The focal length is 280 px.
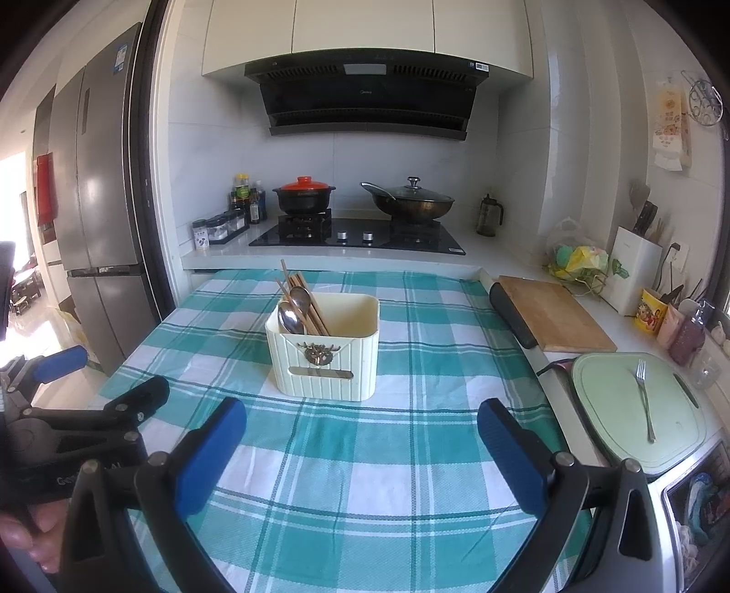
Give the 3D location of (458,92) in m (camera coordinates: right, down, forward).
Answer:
(0.392, -0.895, 0.807)

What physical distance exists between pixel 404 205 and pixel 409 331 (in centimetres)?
51.5

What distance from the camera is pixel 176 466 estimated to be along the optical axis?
6.6 cm

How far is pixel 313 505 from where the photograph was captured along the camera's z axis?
27.8 centimetres

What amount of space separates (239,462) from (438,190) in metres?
1.31

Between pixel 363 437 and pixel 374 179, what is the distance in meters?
1.18

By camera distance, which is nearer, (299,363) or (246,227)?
(299,363)

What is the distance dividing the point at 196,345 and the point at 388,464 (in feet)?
1.49

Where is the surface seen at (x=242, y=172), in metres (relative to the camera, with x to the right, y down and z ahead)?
(-0.598, -0.728, 1.204)

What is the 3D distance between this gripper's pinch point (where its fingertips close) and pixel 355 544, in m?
0.24

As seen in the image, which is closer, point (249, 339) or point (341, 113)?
point (249, 339)

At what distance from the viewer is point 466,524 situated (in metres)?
0.25

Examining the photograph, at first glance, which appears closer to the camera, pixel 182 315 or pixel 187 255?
pixel 182 315

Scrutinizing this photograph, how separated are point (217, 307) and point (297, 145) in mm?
932

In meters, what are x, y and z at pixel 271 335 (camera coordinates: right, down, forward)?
(-0.124, 0.028, 0.376)

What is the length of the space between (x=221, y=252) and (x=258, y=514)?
0.84 metres

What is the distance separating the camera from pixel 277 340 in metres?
0.38

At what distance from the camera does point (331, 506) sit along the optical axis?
0.912ft

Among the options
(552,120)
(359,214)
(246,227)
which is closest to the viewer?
(552,120)

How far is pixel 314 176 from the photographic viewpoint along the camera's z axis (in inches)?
48.12

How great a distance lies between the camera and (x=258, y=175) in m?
1.22

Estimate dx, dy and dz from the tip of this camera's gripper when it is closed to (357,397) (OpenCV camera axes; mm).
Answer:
(-5, 91, 295)

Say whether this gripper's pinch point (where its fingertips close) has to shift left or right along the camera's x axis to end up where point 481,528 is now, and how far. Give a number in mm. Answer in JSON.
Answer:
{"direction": "right", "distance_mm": 143}

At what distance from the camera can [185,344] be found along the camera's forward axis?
52.9cm

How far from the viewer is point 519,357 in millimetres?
512

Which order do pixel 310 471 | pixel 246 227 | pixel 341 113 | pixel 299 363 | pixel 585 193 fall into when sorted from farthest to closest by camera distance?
pixel 246 227 → pixel 341 113 → pixel 585 193 → pixel 299 363 → pixel 310 471

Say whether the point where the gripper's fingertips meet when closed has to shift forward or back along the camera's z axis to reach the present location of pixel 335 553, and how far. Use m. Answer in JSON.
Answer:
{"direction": "forward", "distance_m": 0.094}
